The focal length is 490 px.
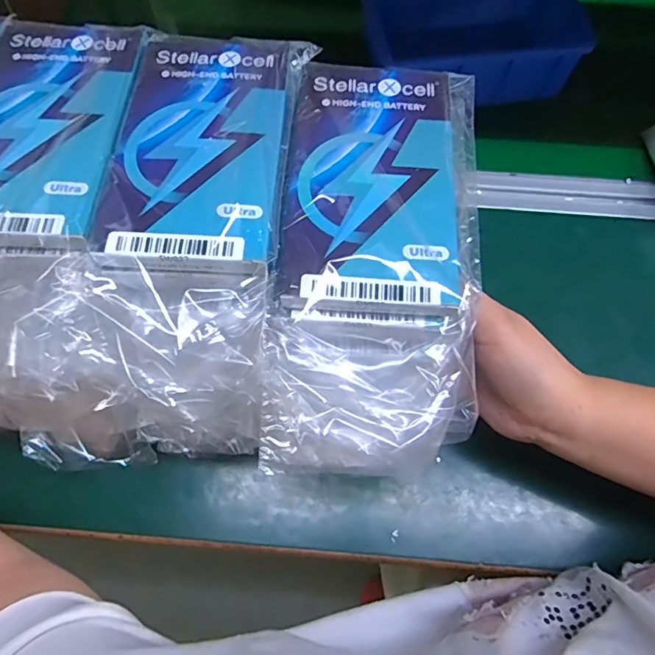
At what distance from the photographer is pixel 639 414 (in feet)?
0.883

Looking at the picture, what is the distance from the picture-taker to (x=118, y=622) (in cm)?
22.5

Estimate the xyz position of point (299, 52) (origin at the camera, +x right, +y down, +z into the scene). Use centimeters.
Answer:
(-1.5, -14.6, 25.9)

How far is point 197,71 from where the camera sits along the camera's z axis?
0.252m

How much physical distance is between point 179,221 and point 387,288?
3.82 inches

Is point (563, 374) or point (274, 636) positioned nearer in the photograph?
point (274, 636)

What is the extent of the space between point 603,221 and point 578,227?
0.025 m

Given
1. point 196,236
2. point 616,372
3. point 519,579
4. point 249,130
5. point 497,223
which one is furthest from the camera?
point 497,223

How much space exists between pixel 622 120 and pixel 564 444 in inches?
33.92

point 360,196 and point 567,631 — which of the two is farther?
point 567,631

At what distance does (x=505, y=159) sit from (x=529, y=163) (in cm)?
2.4

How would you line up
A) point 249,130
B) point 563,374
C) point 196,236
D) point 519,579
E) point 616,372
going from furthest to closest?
point 616,372 > point 519,579 > point 563,374 > point 249,130 > point 196,236

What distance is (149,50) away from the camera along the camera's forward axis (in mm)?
258

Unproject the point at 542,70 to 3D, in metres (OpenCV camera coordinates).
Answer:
(0.207, -0.247, 0.469)

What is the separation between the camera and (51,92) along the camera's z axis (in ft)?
0.810

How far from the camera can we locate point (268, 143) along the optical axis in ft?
0.767

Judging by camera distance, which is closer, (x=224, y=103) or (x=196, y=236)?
(x=196, y=236)

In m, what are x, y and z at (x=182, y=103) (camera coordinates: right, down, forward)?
(-0.072, -0.112, 0.244)

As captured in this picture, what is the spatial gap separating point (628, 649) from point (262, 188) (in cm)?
26.4

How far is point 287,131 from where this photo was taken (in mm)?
237

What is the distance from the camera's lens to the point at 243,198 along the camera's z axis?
0.223 m

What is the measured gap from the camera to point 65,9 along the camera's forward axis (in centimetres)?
65.5

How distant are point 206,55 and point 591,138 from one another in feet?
3.120
